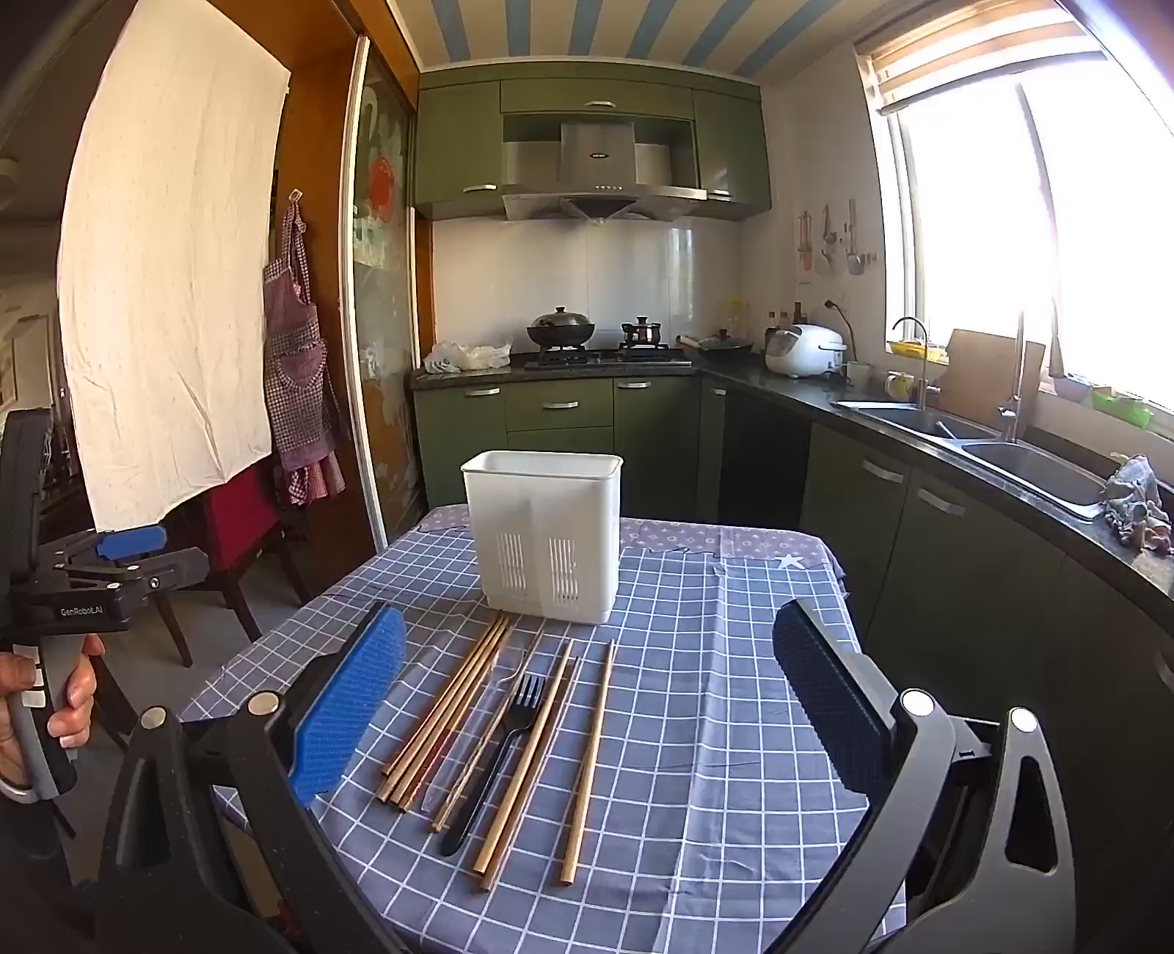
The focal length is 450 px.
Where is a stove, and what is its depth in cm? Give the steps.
Location: (580, 356)
Edge pixels: (536, 358), (684, 354)
Size in the image = √((684 − 536)² + (358 − 354)²) = 148 px
Actual size ≈ 72.7 cm
Distance = focal length × actual size ÷ size in the image = 450 × 72.7 ÷ 148 = 221.0 cm
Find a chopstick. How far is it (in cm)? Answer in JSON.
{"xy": [605, 680], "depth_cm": 36.0}
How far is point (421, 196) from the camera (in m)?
1.70
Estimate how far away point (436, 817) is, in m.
0.23
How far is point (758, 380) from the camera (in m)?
1.56
